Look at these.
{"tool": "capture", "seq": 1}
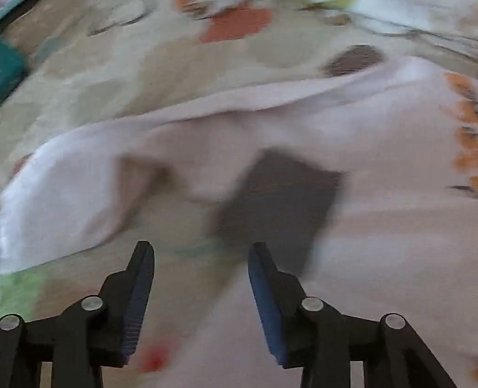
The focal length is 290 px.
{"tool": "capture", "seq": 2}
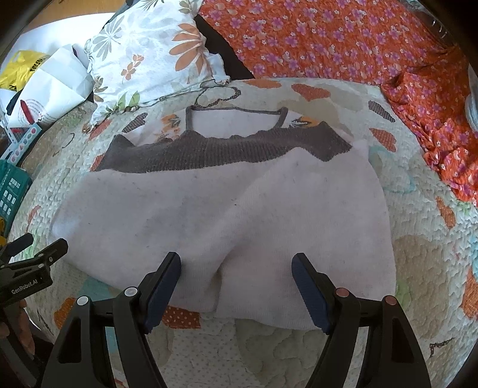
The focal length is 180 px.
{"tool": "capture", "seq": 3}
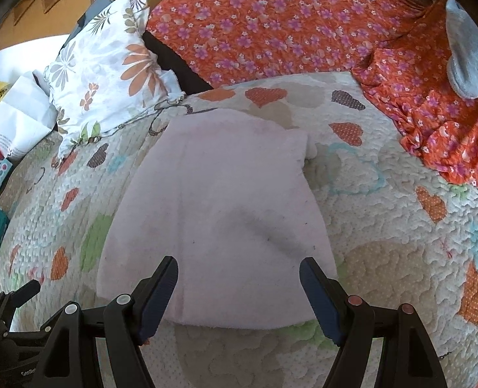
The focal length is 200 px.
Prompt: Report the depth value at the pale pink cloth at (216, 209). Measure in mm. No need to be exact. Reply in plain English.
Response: The depth is 171 millimeters.

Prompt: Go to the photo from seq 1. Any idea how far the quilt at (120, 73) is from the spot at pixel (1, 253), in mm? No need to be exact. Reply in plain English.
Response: Somewhere around 243 millimeters.

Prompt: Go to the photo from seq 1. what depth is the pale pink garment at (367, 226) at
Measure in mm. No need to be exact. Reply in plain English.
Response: That's 182 millimeters.

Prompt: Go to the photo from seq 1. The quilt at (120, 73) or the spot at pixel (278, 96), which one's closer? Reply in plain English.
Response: The spot at pixel (278, 96) is closest.

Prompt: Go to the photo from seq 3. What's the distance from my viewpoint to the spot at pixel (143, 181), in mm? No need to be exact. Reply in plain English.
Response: Roughly 210 millimeters from the viewpoint.

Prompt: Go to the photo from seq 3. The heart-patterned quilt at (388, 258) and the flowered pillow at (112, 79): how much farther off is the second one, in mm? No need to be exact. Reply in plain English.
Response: By about 205 millimeters.

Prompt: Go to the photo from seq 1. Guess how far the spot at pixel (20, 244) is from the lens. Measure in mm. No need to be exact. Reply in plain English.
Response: 201 millimeters or so.

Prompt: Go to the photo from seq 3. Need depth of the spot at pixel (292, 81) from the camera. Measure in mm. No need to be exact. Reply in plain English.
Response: I'd estimate 406 millimeters.

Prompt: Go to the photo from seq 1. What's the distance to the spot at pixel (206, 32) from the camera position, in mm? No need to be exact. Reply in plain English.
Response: 305 millimeters, roughly.

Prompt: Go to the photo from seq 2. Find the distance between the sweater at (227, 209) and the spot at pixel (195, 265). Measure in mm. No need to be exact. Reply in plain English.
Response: roughly 49 millimeters

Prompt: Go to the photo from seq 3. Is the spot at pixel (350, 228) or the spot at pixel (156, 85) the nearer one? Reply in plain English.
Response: The spot at pixel (350, 228) sits closer.

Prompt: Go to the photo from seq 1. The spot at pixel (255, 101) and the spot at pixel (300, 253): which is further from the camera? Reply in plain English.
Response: I'd go with the spot at pixel (255, 101).

